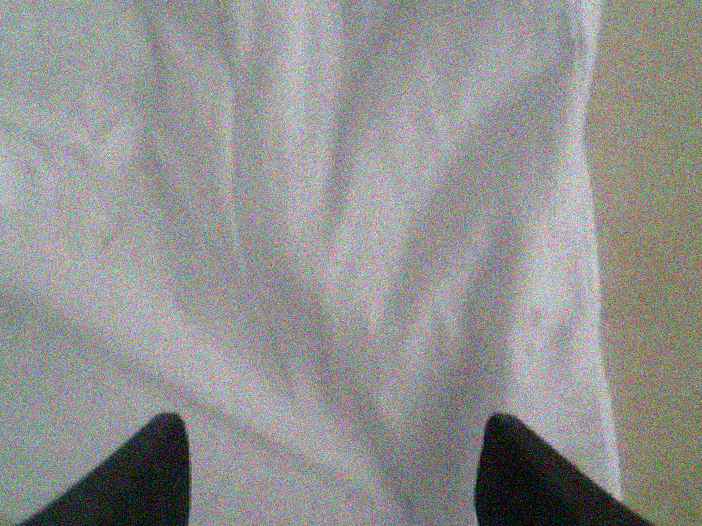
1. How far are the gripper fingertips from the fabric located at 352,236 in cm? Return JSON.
{"result_cm": 11.3}
